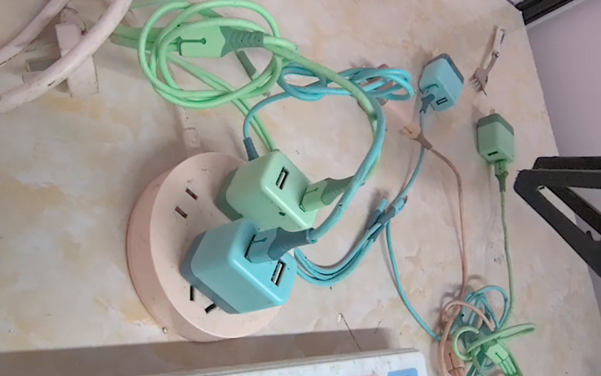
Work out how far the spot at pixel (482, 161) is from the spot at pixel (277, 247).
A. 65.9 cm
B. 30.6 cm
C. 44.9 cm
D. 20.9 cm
C.
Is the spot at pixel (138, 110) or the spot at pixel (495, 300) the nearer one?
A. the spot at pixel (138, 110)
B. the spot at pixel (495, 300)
A.
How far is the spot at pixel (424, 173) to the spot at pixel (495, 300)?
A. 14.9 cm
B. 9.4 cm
A.
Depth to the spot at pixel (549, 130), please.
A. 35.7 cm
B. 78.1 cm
B.
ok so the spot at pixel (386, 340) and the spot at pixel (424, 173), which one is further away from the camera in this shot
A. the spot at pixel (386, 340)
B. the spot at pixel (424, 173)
B.
